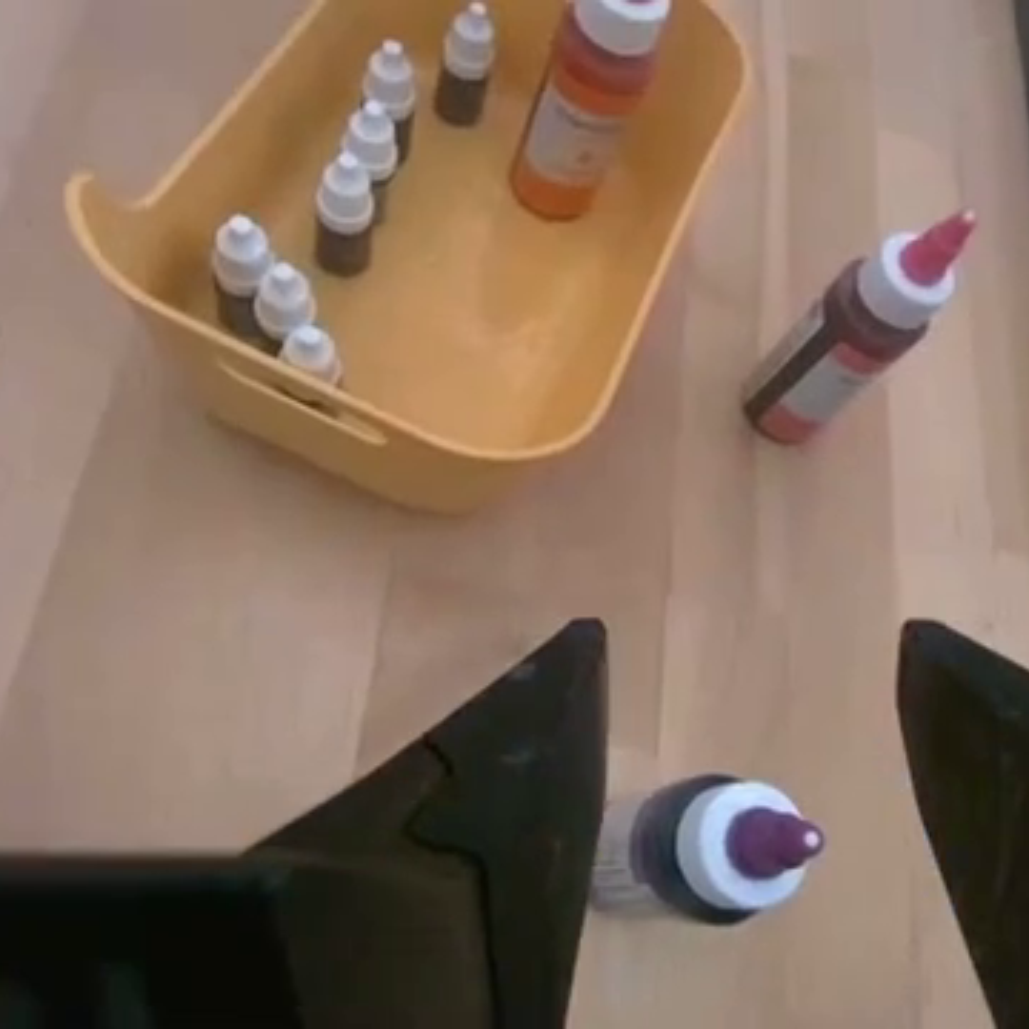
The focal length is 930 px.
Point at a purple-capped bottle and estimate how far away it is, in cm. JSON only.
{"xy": [716, 853], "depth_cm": 20.5}
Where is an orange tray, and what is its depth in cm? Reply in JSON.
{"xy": [164, 264], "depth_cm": 27.1}
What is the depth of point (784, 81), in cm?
44.8
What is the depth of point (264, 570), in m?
0.283
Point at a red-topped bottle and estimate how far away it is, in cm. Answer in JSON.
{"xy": [590, 104], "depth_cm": 31.1}
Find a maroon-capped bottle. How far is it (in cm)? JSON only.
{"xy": [858, 327], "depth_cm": 30.4}
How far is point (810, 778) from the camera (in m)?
0.322
